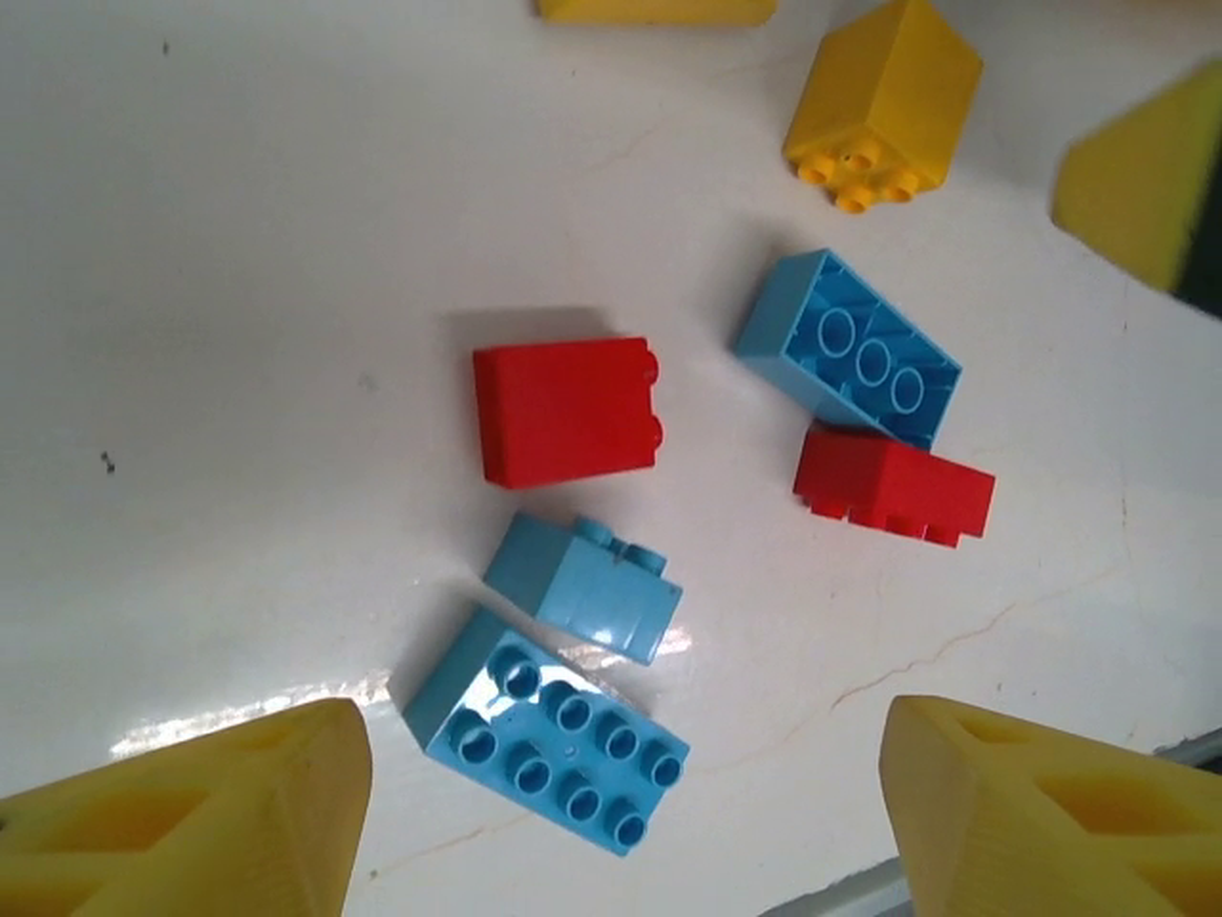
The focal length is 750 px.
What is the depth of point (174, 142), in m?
0.142
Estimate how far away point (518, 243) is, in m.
0.176
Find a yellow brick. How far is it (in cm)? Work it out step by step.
Location: (883, 106)
Edges: (808, 79), (961, 131)
Size in pixels = √((961 − 808)² + (131 − 79)²) = 162 px
True size ≈ 4.4 cm
Depth = focal length × true size / size in pixels = 750 × 4.4 / 162 = 20.4 cm
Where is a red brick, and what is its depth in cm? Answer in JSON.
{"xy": [568, 409], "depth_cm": 17.0}
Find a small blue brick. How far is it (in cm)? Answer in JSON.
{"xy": [583, 587], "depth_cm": 15.7}
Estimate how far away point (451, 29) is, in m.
0.164
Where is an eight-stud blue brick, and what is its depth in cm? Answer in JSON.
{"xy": [545, 747], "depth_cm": 17.1}
